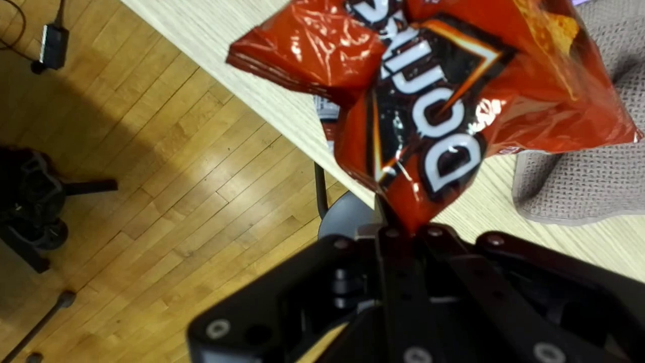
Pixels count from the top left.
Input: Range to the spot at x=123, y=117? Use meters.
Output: The spot at x=123, y=117 has a depth from the camera of 1.101 m.
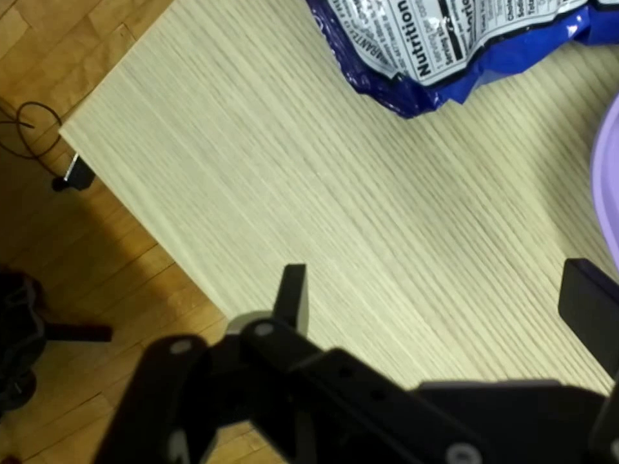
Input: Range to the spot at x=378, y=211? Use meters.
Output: The spot at x=378, y=211 has a depth from the camera of 0.242 m.
